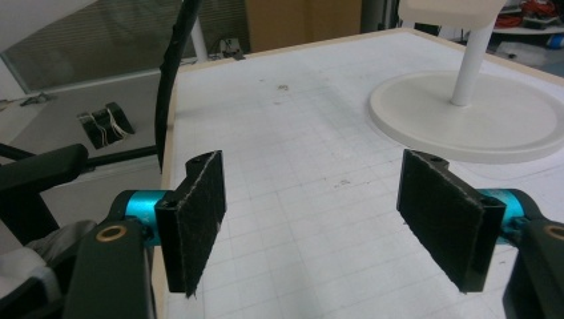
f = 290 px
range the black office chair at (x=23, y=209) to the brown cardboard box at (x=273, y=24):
156.1 cm.
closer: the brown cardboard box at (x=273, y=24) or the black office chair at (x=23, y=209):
The black office chair.
